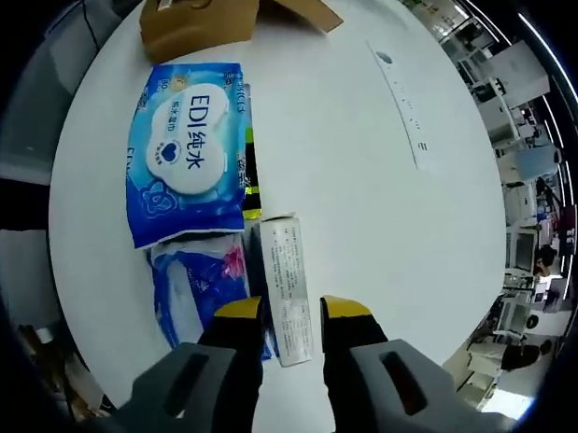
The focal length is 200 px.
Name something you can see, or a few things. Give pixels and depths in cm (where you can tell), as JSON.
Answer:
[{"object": "shoe box", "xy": [200, 13]}, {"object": "small white carton", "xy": [285, 288], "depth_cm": 12.8}, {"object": "white table", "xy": [367, 188], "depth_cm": 22.3}, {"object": "blue wipes pack", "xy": [189, 151], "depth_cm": 14.2}]

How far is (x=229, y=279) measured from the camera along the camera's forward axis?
14.2cm

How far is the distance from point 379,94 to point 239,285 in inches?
12.88

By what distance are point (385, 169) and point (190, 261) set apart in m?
0.24

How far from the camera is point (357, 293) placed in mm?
210

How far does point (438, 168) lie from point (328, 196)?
0.779ft

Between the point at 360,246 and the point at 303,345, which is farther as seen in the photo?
the point at 360,246

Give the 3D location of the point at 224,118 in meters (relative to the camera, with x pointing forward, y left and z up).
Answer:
(0.152, 0.057, 0.085)

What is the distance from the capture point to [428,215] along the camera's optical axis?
24.9 cm

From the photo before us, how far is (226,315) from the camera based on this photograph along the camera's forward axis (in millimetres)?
85

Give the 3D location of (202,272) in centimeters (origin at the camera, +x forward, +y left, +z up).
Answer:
(12.9, 6.3, -4.1)

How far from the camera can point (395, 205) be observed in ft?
0.76

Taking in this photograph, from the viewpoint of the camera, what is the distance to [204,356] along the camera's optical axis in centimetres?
5.4

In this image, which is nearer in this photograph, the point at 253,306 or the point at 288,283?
the point at 253,306

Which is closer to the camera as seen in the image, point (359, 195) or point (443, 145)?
point (359, 195)

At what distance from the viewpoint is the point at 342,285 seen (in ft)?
0.68

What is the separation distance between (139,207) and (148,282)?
8.5 centimetres

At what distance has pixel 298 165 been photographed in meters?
0.20
